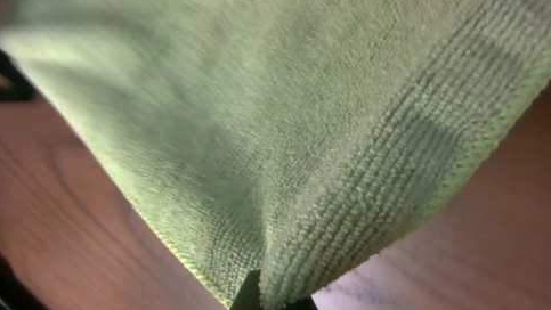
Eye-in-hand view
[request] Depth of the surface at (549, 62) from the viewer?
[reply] Close to 10.3 cm.
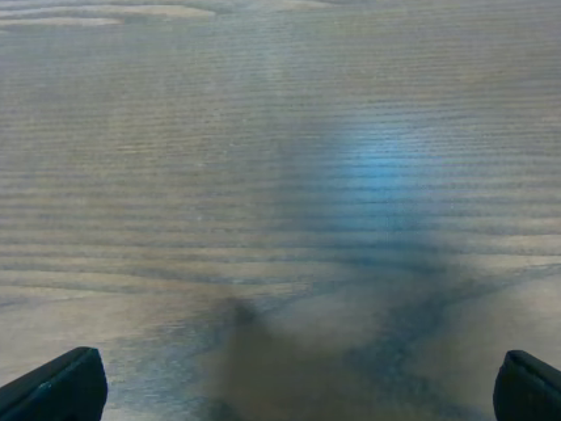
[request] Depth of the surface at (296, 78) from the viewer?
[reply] Close to 23.9 cm.
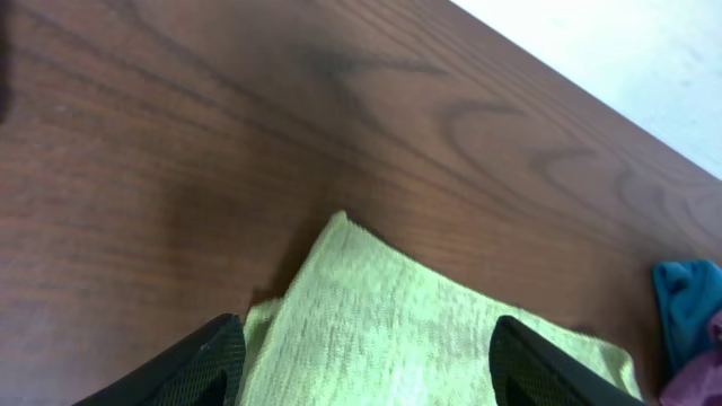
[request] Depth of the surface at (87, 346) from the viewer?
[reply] Close to 13.1 cm.
